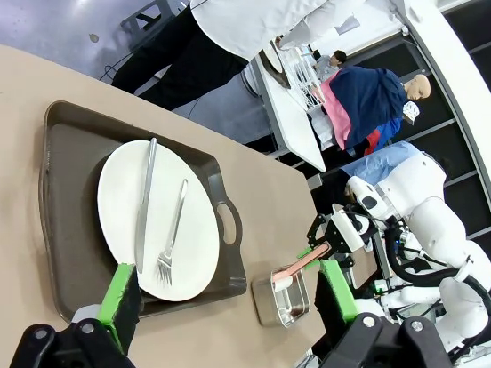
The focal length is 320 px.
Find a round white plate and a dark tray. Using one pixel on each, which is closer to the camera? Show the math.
Round white plate: at (128, 204), depth ≈ 44.4 cm
Dark tray: at (66, 220), depth ≈ 36.2 cm
Comparison: 36.2 < 44.4
Closer: dark tray
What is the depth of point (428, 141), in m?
3.899
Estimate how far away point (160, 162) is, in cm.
53.0
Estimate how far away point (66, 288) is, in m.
0.329
